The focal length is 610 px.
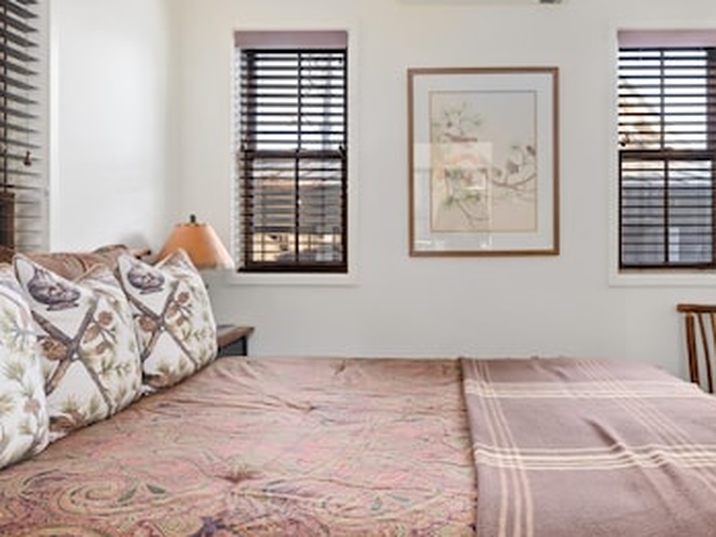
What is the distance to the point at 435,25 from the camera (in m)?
3.02

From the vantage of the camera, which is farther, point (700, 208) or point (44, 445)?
point (700, 208)

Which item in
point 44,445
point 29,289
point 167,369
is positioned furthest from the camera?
point 167,369

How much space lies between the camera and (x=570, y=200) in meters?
2.96

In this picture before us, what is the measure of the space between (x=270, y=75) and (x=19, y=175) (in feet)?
4.70

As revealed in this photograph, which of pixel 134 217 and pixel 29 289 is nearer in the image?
pixel 29 289

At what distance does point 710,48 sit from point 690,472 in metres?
2.62

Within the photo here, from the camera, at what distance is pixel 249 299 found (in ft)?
10.7

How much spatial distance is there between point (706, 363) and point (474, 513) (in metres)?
2.35

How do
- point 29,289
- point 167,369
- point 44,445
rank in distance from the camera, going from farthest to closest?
point 167,369
point 29,289
point 44,445

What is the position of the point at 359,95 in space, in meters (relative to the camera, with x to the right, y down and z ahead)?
(0.02, -0.87, 3.10)

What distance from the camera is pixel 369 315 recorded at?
3167mm

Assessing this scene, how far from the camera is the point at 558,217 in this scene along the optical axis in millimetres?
2960

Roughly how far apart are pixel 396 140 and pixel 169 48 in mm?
1177

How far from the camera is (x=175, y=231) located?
9.58ft

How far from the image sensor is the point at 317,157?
323cm

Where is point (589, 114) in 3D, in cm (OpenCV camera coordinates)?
(116, -77, 292)

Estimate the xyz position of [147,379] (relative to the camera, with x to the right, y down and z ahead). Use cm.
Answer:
(-60, 32, 191)

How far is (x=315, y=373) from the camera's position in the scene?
2129 millimetres

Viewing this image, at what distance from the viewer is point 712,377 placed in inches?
111

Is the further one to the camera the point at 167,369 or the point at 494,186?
the point at 494,186

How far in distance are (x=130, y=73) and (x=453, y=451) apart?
2229mm

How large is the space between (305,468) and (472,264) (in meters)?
2.00
